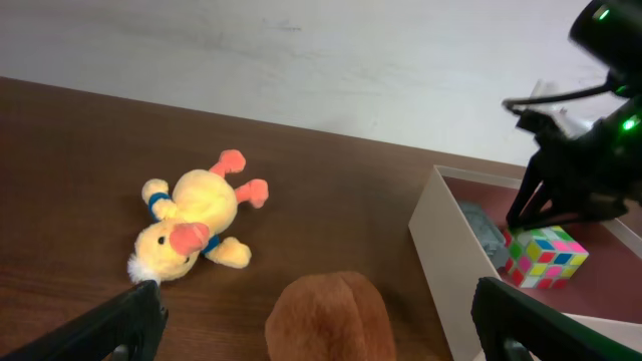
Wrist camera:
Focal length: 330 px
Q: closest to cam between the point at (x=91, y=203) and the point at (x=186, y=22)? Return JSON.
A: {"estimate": "point at (x=91, y=203)"}
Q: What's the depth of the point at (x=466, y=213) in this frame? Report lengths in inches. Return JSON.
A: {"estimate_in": 13.3}
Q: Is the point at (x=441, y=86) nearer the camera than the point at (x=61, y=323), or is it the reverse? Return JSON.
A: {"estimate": "point at (x=61, y=323)"}
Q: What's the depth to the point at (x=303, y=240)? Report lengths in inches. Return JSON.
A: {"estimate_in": 14.2}
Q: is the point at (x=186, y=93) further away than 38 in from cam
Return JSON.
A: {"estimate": false}
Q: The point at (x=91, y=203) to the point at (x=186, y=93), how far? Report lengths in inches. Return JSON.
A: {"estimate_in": 11.9}
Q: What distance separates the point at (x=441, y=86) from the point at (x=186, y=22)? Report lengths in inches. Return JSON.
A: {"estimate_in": 17.8}
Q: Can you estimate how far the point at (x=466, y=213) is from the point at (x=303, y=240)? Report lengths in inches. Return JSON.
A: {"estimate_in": 6.9}
